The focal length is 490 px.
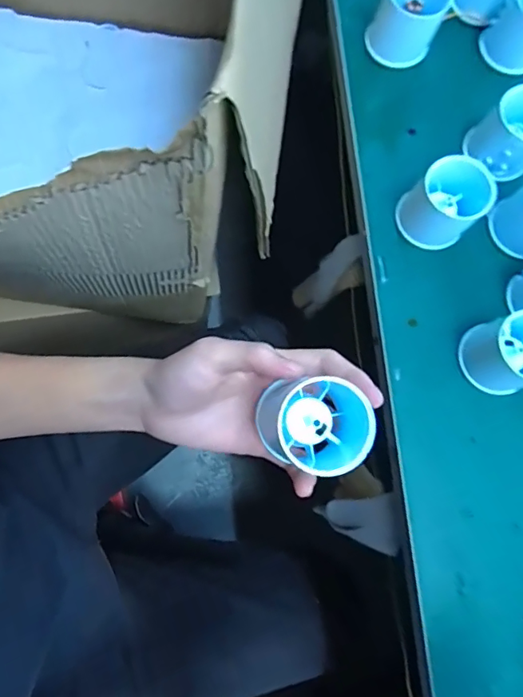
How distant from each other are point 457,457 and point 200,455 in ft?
2.398

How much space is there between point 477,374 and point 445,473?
0.079m

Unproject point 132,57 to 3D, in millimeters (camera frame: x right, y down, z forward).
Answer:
(-184, -404, 656)

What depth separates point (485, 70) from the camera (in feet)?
1.581

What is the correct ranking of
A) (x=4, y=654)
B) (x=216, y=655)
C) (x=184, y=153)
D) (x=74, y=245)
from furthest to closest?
(x=216, y=655) > (x=74, y=245) > (x=4, y=654) > (x=184, y=153)

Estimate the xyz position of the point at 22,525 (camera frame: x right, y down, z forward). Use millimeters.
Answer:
(-206, 151, 393)

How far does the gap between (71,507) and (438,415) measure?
0.357 m

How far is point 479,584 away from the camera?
0.378m

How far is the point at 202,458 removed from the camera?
1.059 m

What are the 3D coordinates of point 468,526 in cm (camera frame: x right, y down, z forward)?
(14.8, 13.3, 39.1)

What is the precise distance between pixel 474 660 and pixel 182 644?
274 millimetres

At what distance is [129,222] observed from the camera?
1.183 ft

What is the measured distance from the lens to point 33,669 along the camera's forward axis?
0.335 m

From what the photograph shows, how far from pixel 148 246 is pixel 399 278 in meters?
0.209

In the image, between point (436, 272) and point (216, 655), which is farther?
point (216, 655)

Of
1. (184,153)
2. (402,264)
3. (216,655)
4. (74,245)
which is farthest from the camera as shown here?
(216,655)

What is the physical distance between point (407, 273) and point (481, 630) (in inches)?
10.49

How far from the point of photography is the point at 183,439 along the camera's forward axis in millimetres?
328

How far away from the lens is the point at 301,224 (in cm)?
57.6

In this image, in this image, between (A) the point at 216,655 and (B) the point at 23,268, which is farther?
(A) the point at 216,655

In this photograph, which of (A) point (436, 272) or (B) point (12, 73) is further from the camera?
(B) point (12, 73)

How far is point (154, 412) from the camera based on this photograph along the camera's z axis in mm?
315

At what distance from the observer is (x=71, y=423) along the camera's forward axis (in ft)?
1.110
